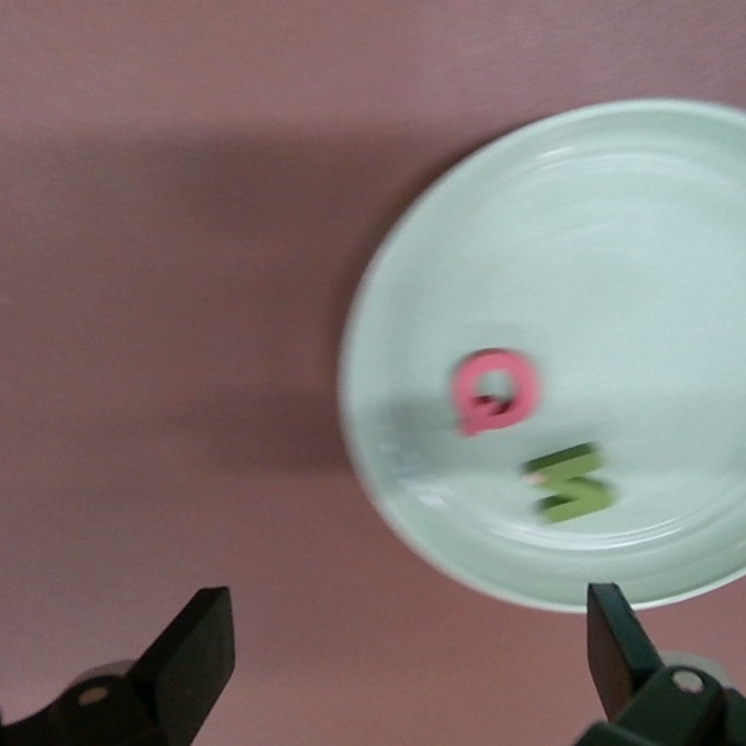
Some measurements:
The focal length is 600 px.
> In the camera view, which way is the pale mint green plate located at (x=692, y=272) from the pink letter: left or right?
right
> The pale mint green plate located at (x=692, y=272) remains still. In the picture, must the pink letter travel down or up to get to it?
up
